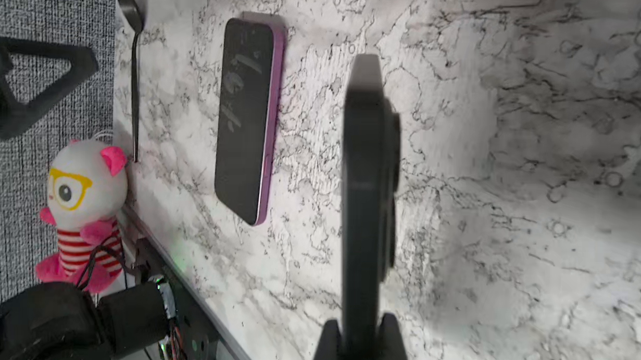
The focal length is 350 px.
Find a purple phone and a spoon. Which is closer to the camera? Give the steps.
Purple phone: pixel (252, 40), depth ≈ 25.8 cm
Spoon: pixel (127, 3), depth ≈ 41.5 cm
Compare the depths: 25.8 < 41.5
Closer to the camera: purple phone
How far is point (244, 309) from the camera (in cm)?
30.5
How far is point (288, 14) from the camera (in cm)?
24.6
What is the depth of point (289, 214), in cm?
25.7
